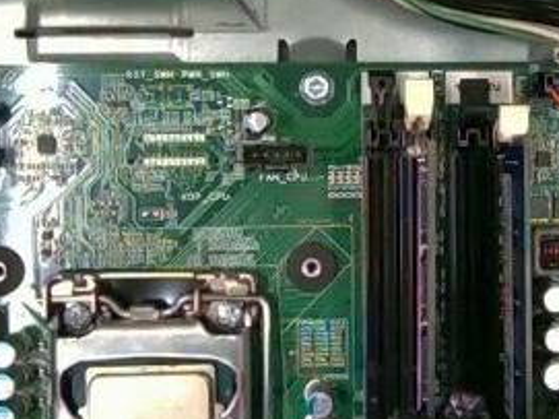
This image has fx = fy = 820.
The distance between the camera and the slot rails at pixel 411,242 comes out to 7.6 in.
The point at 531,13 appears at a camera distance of 7.5 in.
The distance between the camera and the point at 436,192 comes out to 7.5 in.
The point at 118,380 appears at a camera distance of 8.0 in.
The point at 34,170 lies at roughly 8.1 in from the camera.
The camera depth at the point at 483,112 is 7.2 in.
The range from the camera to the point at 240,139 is 7.9 in.
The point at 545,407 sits 7.6 in from the camera.
